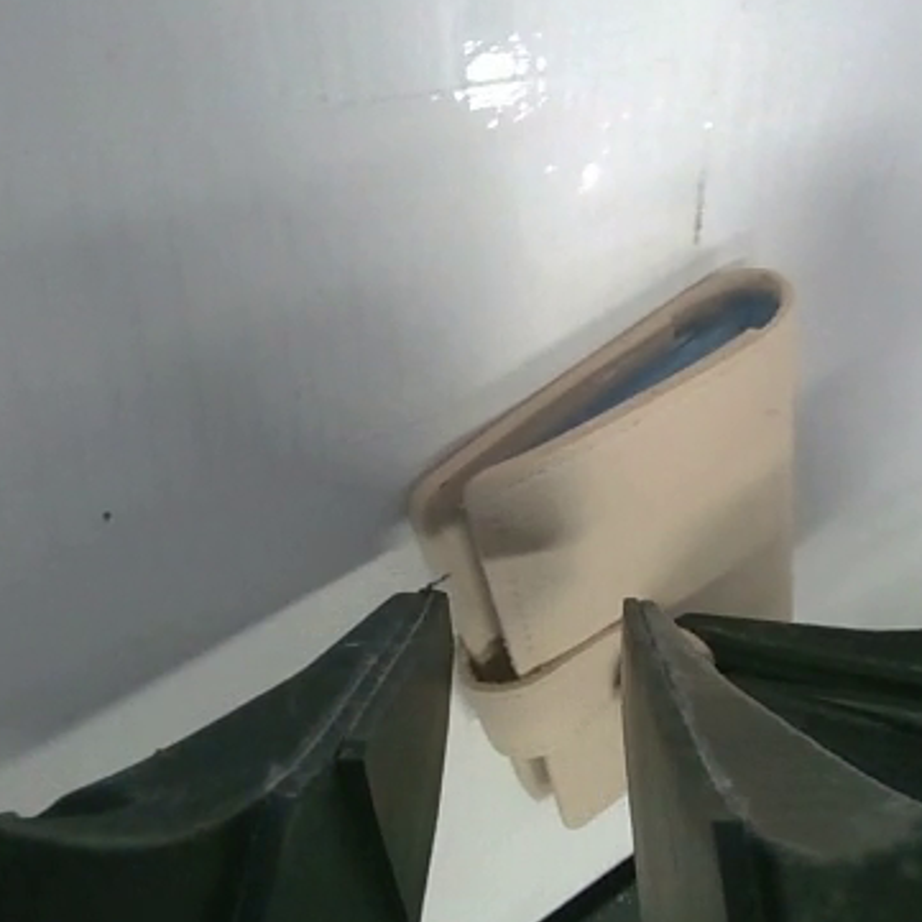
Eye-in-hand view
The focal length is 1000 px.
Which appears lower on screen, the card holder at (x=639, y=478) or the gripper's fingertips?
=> The gripper's fingertips are lower in the 2D image.
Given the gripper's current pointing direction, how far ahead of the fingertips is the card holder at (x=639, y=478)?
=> That'd be 2.8cm.
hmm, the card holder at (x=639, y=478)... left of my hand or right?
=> The card holder at (x=639, y=478)? right.
